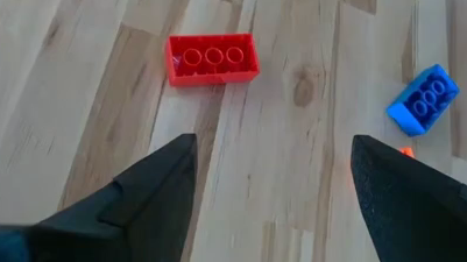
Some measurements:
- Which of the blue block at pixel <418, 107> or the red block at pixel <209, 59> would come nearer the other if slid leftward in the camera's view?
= the blue block
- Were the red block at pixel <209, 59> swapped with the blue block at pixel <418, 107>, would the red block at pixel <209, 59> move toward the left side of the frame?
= no
